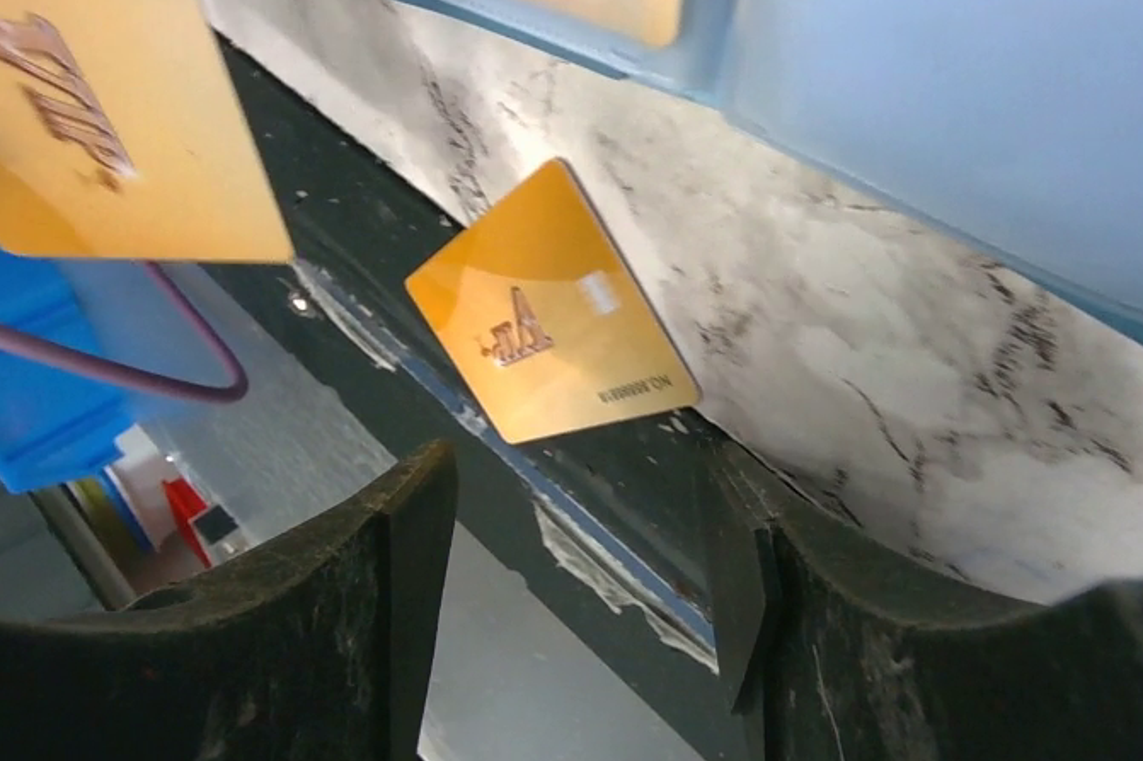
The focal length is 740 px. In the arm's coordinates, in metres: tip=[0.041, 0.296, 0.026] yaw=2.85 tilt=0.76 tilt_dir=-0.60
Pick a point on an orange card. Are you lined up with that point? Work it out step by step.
Orange card: at (554, 331)
Going straight down, the gripper lands at: (634, 411)
Error right in the image ≈ -0.023 m
Error up in the image ≈ 0.011 m
Image right, in the arm's axes = (cos(yaw), sin(yaw)) = (cos(2.85), sin(2.85)) = (-0.958, 0.287)
Image up, in the arm's axes = (-sin(yaw), cos(yaw)) = (-0.287, -0.958)
Move = error right × image right + error up × image up = -0.023 × (-0.958, 0.287) + 0.011 × (-0.287, -0.958) = (0.019, -0.017) m
New position = tip + move = (0.041, 0.296) + (0.019, -0.017) = (0.060, 0.279) m
Distance to move = √(0.019² + (-0.017)²) = 0.025 m
Lined up (within 0.02 m)? 0.025 ≥ 0.02, so no
